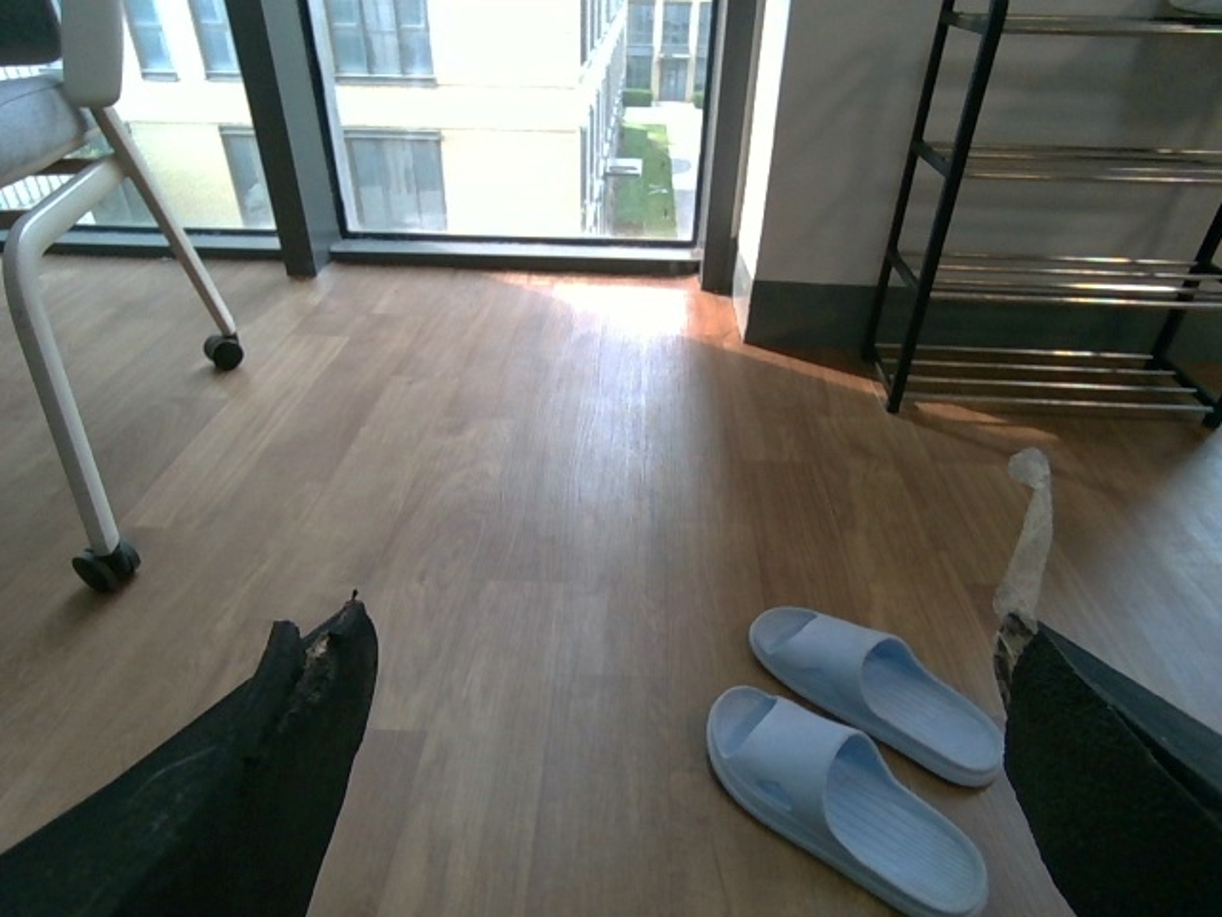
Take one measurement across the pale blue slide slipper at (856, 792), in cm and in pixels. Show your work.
Physical span ~ 9.7 cm
Opposite edges: (815, 857), (880, 755)
Span in the image = sqrt((880 - 815)**2 + (857 - 755)**2) = 121 px
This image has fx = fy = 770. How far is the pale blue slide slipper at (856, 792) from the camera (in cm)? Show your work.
Depth = focal length * physical span / span in the image = 770 * 9.7 / 121 = 61.7 cm
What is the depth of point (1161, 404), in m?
1.192
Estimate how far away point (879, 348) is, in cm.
129.3
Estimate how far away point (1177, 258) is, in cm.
120.8
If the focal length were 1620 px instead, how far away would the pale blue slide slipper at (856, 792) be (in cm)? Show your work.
Depth = focal length * physical span / span in the image = 1620 * 9.7 / 121 = 129.9 cm
